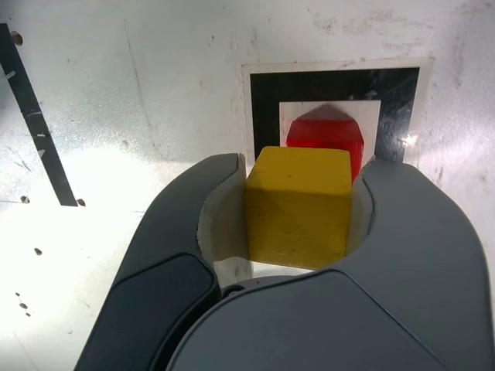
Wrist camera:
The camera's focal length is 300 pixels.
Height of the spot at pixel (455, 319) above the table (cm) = 15.3
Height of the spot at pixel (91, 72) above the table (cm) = 0.0
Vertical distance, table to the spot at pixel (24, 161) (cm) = 0.0
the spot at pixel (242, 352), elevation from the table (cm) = 16.4
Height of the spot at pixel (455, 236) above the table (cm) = 13.1
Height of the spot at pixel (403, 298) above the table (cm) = 15.0
